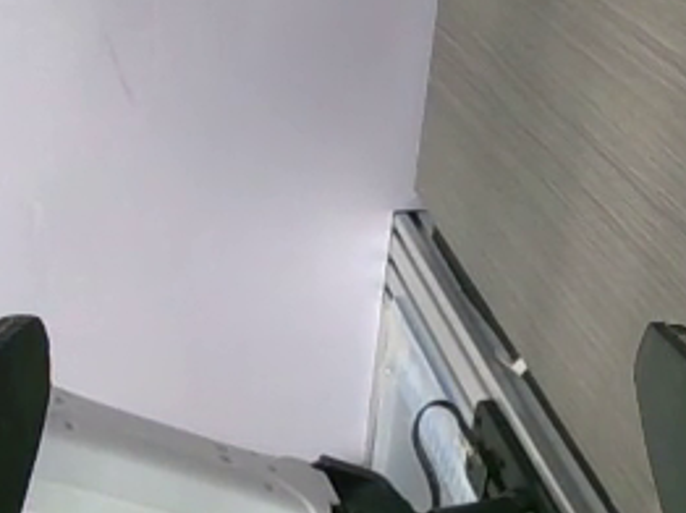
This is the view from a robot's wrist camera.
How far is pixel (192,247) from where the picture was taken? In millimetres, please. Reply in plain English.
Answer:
The camera is separated from pixel (192,247) by 810 mm.
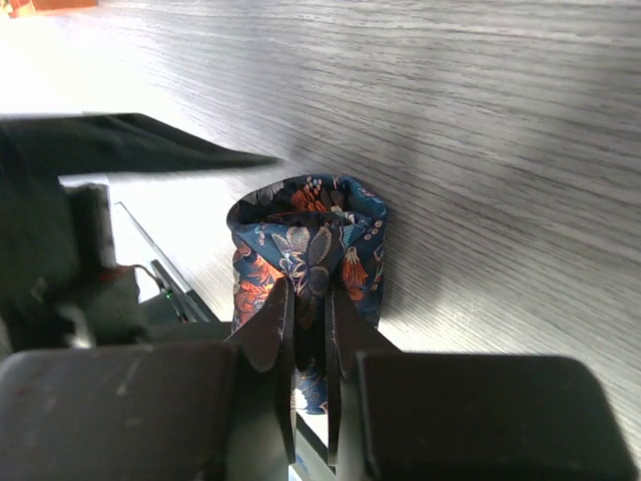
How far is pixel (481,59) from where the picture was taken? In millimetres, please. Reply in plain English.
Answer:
The camera is separated from pixel (481,59) by 104 mm.
